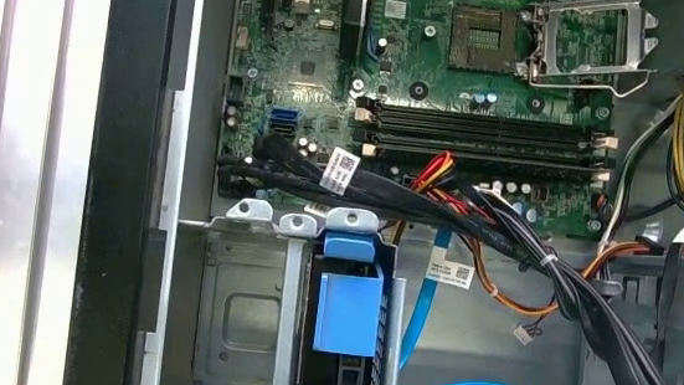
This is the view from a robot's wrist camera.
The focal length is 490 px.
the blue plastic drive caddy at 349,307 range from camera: 6.5 inches.
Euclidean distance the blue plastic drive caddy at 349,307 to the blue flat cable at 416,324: 4.3 inches.
